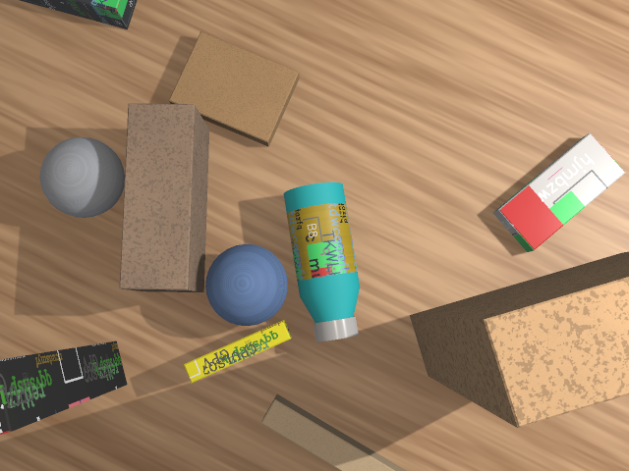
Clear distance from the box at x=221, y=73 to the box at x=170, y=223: 0.6 cm
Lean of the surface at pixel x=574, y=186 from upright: 90°
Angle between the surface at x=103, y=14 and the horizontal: 90°
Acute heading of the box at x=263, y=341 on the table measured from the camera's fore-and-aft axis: 65°
